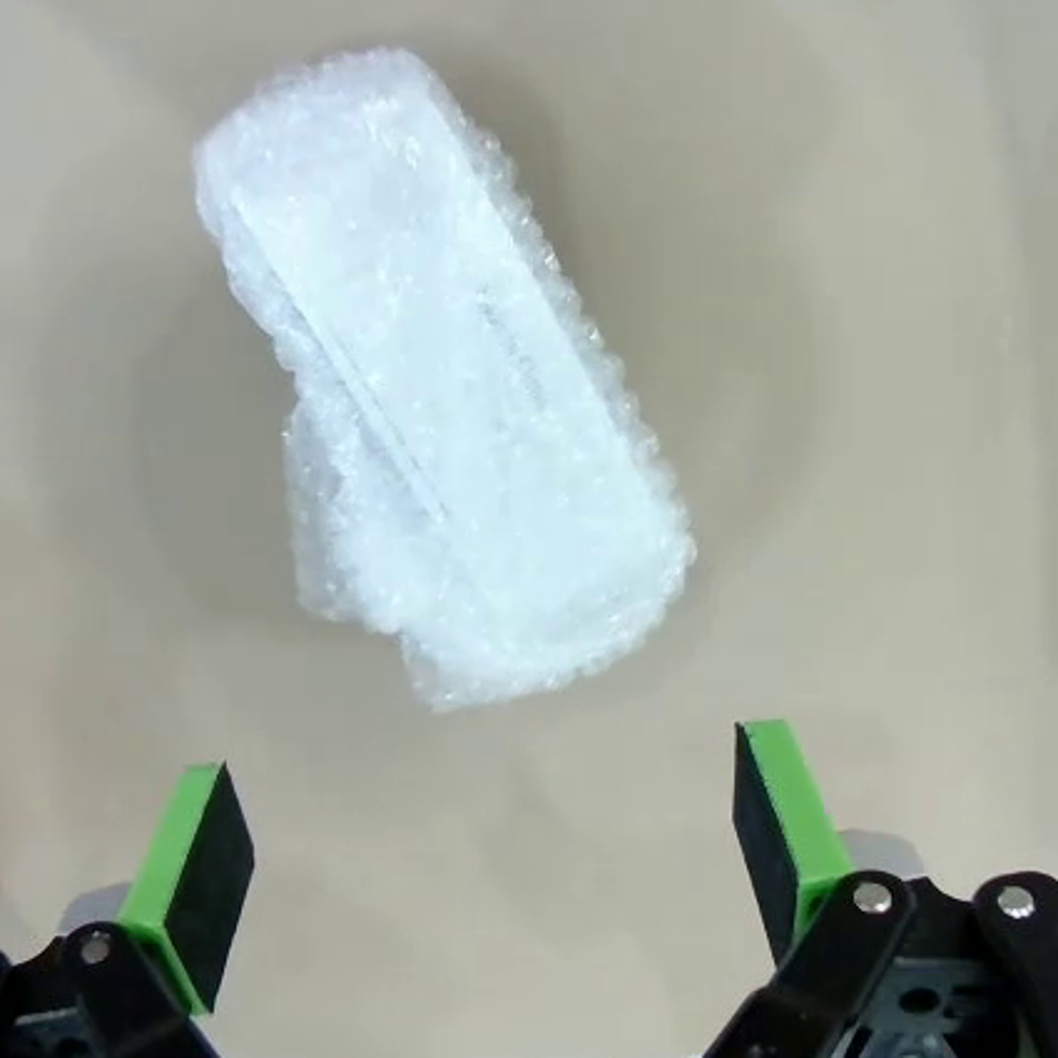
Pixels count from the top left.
What's the range from the camera to the wrapped clock seen at column 454, row 486? Report lengths in m. A rough figure will do. Answer in JSON. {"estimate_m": 0.20}
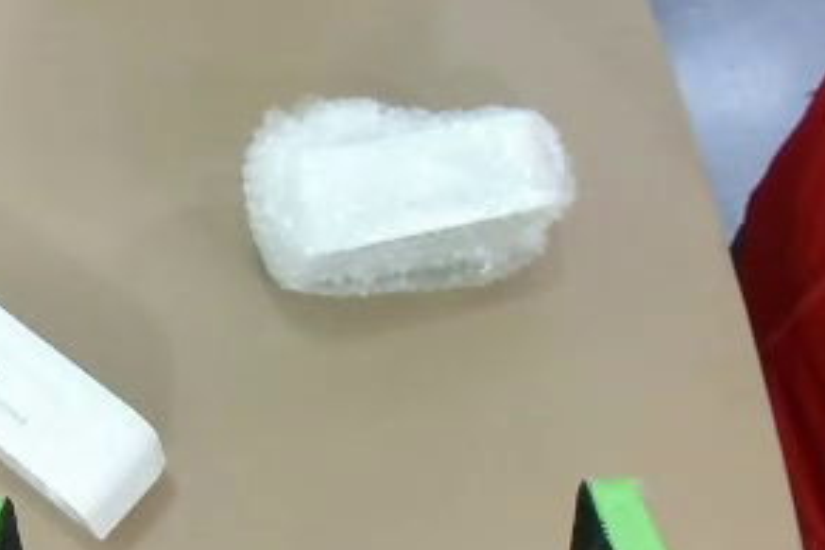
What's the range from the camera to the wrapped clock seen at column 403, row 199? Report lengths in m. A rough figure will do. Answer in JSON. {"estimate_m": 0.46}
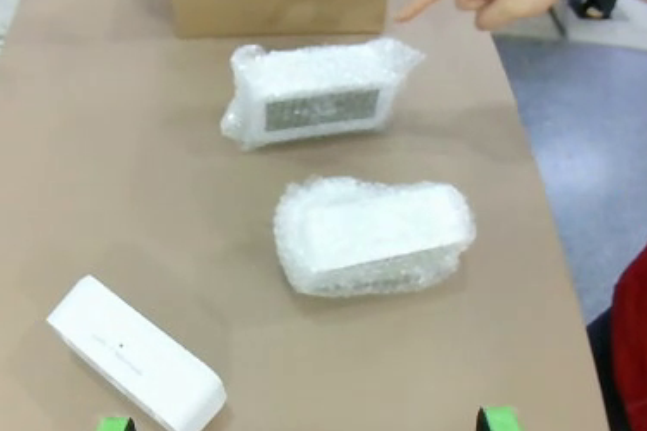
What's the range from the camera to the wrapped clocks seen at column 316, row 92? Report lengths in m. A rough figure will do. Answer in JSON. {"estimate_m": 0.56}
